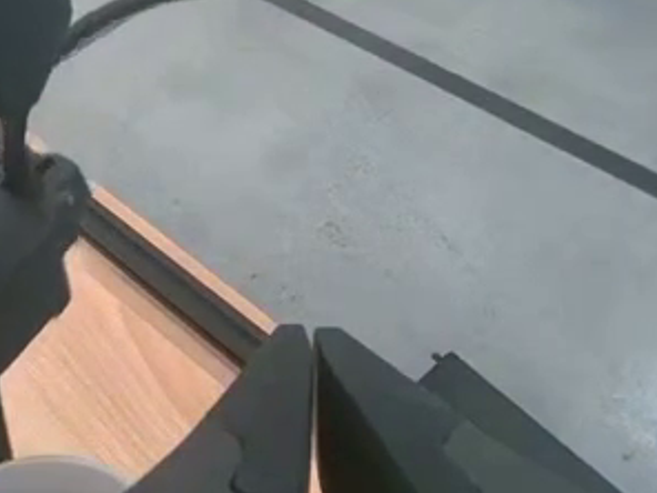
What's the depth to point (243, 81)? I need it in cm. 188.4 centimeters.
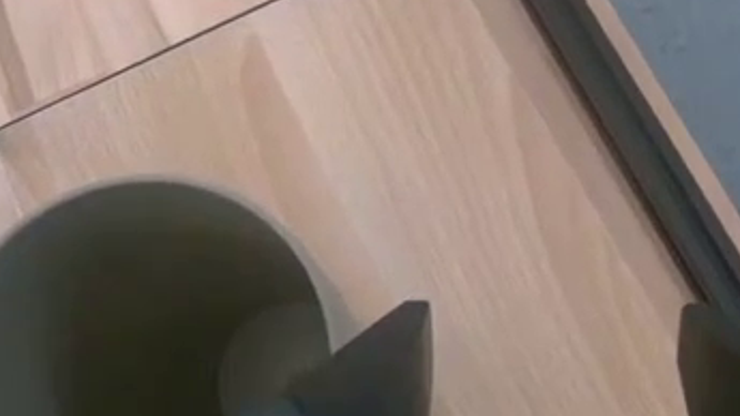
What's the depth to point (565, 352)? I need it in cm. 25.1 centimeters.
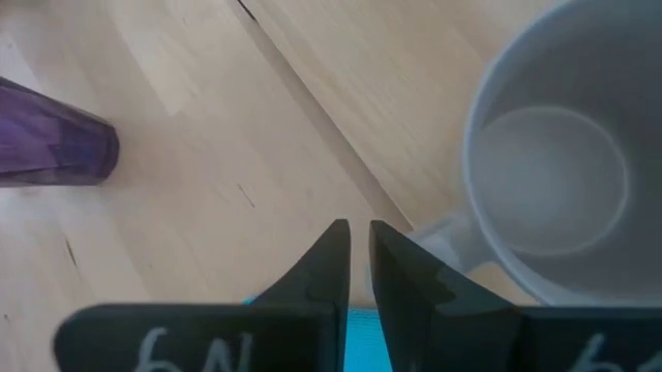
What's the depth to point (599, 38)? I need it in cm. 12.3 centimeters.
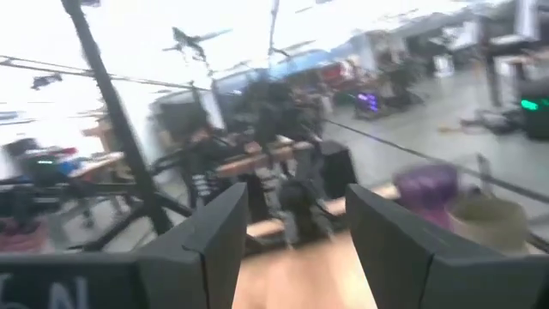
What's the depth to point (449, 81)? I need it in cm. 421.4 centimeters.
